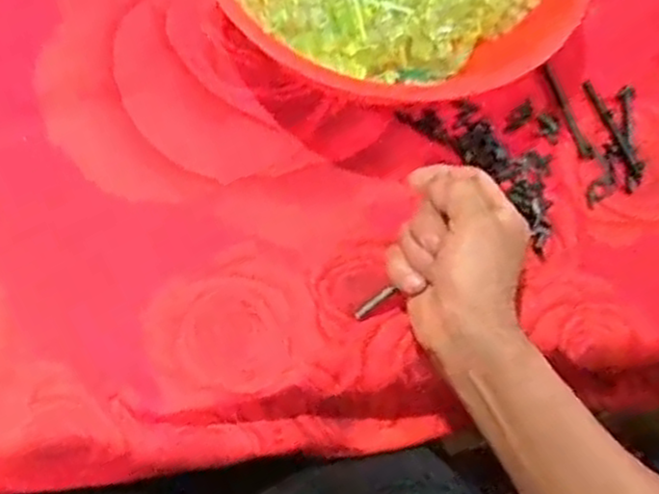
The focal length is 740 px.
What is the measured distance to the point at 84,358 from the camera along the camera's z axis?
0.42 m

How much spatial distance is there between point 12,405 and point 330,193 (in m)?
0.25

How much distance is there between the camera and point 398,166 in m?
0.53

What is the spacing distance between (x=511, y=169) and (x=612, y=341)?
13.3cm

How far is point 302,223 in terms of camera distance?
0.49 meters

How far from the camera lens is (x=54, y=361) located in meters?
0.41

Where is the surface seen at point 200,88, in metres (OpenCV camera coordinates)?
(-0.089, -0.104, 0.506)

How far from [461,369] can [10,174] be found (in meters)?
0.30

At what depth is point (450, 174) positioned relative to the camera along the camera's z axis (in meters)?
0.47

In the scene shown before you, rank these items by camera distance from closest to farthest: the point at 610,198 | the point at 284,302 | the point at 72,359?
the point at 72,359 → the point at 284,302 → the point at 610,198

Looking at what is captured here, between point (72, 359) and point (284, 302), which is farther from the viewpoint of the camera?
point (284, 302)

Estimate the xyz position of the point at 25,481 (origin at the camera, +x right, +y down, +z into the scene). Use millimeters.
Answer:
(-184, 141, 410)

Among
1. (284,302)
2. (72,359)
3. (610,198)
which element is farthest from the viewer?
(610,198)

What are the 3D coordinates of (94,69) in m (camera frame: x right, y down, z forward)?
(-0.160, -0.118, 0.500)

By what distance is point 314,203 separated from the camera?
19.70 inches

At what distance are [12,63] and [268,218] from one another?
205mm

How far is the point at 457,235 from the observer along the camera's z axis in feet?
1.43

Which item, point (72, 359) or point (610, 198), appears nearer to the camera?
point (72, 359)

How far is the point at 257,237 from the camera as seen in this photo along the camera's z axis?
47.9 cm

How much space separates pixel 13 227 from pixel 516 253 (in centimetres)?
29.8

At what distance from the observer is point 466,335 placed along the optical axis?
0.41 meters
